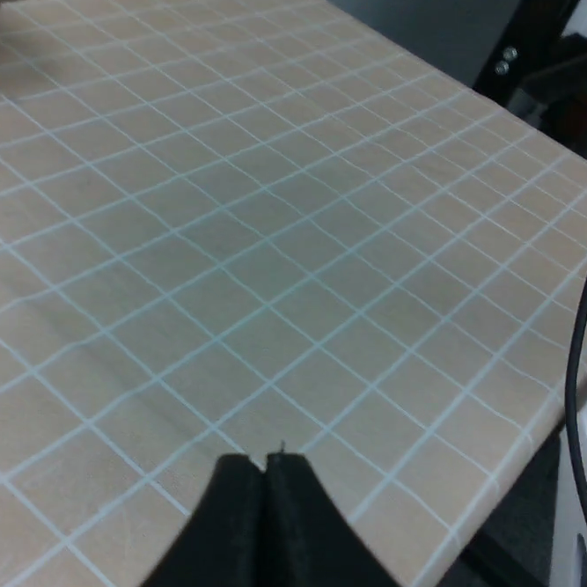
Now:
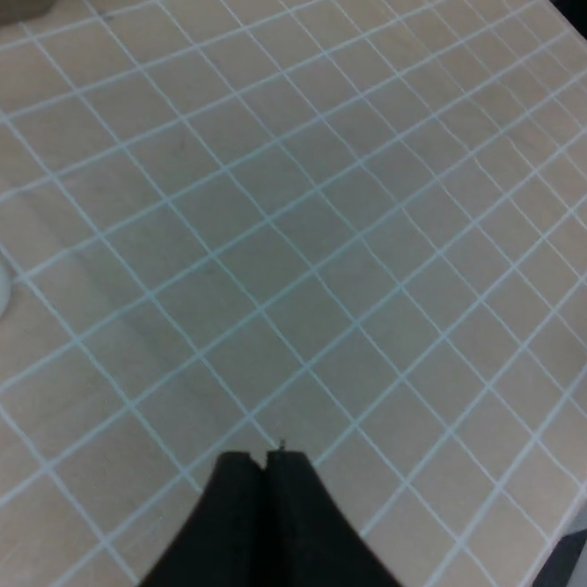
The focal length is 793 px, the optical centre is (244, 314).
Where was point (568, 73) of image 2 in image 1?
[468, 119]
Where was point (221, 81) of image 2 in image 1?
[125, 138]
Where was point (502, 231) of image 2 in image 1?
[414, 233]
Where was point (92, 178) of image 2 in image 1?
[0, 207]
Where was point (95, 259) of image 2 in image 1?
[0, 263]
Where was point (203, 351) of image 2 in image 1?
[109, 328]
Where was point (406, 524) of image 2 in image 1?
[329, 463]
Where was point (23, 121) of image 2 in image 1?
out of view
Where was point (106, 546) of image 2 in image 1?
[4, 483]
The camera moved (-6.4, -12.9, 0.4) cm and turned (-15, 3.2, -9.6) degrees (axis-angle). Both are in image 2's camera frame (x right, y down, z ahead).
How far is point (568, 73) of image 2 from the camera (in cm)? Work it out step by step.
Match in image 1: (468, 119)
Lens distortion: small
Without the rotation = (468, 119) rotated by (15, -3.2, 9.6) degrees = (491, -74)
Shift in y = -74 - 73 = -147 px
Pixels from centre = -74 - 314 = -388 px
Depth = (focal length × move down - pixels from centre × move ahead) / shift = (793 × (-12.9) - (-388) × 0.4) / (-147) = (-10229.7 - (-155.2)) / (-147) = -10074.5 / (-147) = 68.5 cm
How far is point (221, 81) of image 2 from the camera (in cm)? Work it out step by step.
Match in image 1: (125, 138)
Lens distortion: small
Without the rotation = (125, 138) rotated by (15, -3.2, 9.6) degrees = (118, -126)
Shift in y = -126 - 81 = -207 px
Pixels from centre = -126 - 314 = -440 px
Depth = (focal length × move down - pixels from centre × move ahead) / shift = (793 × (-12.9) - (-440) × 0.4) / (-207) = (-10229.7 - (-176)) / (-207) = -10053.7 / (-207) = 48.6 cm
